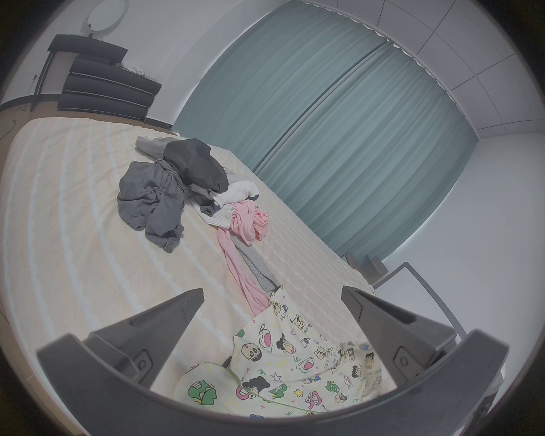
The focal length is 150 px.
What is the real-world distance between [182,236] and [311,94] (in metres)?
1.70

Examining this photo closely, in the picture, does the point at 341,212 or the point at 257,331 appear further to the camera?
the point at 341,212

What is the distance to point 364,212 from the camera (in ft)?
4.44

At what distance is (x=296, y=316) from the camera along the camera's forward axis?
35.9cm

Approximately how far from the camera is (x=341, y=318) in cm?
51.9

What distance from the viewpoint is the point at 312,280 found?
623 millimetres

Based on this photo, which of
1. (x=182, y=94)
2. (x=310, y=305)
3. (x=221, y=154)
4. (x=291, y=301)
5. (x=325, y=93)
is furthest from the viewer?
(x=182, y=94)

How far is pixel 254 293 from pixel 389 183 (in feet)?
5.24

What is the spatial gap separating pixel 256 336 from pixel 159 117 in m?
2.56

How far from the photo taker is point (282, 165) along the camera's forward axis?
146.7 centimetres

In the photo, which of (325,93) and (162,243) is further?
(325,93)

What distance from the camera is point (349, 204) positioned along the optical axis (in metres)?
1.38

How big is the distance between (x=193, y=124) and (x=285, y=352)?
7.696 feet

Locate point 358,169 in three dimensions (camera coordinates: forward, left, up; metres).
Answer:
(1.274, -0.845, 0.474)

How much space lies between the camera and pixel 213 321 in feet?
0.76

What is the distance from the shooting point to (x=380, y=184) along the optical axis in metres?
1.24

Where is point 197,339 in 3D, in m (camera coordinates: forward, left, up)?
(0.188, 0.127, -0.207)

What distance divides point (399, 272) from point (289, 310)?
138.9 centimetres

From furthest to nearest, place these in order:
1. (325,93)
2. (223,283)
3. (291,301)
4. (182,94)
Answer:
(182,94), (325,93), (291,301), (223,283)

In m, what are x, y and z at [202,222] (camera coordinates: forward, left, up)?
(0.417, 0.209, -0.014)

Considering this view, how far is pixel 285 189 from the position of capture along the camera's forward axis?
1.52 metres

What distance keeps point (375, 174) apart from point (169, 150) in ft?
5.26

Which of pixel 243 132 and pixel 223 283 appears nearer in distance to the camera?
pixel 223 283
